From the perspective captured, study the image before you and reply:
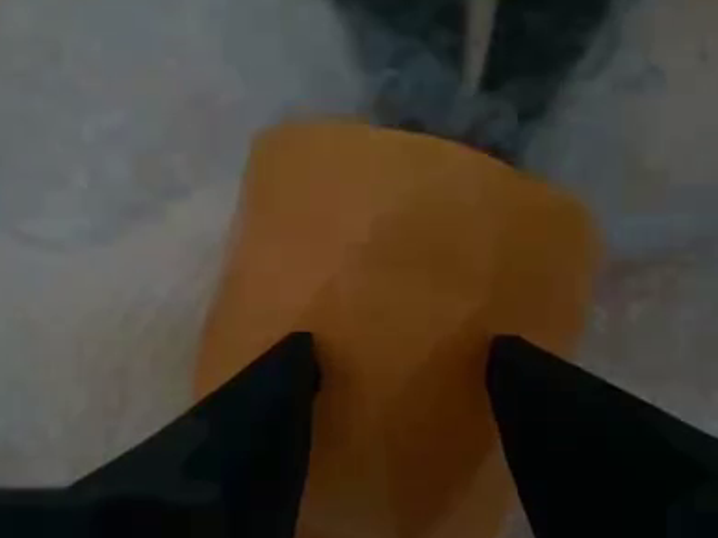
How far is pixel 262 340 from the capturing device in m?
0.11

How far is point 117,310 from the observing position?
210 millimetres

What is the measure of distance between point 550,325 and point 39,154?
22.9cm

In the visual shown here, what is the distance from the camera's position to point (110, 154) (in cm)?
23.6

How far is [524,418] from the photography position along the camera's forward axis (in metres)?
0.09

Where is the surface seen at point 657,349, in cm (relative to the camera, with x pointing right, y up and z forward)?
(7.2, -2.0, 14.7)

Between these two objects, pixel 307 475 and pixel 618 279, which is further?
pixel 618 279

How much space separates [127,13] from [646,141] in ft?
0.72

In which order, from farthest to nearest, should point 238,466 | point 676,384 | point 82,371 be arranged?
point 82,371
point 676,384
point 238,466

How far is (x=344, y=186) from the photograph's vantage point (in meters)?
0.10

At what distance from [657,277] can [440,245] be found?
8.1 cm

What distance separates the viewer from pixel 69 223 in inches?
9.13

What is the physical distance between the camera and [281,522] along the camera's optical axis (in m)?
0.08

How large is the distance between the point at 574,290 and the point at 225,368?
6.7 centimetres

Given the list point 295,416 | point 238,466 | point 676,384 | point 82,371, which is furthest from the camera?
point 82,371

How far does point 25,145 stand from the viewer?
0.843ft

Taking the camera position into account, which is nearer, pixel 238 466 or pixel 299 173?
pixel 238 466

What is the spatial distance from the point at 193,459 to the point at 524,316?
6.6 centimetres

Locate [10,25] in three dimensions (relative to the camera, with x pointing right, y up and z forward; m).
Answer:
(-0.175, 0.122, 0.291)

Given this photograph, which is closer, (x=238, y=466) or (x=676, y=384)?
(x=238, y=466)

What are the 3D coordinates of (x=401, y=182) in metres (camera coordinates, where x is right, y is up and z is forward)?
(0.007, 0.014, 0.100)

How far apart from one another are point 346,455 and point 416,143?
5.4cm

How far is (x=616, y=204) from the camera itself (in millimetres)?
161
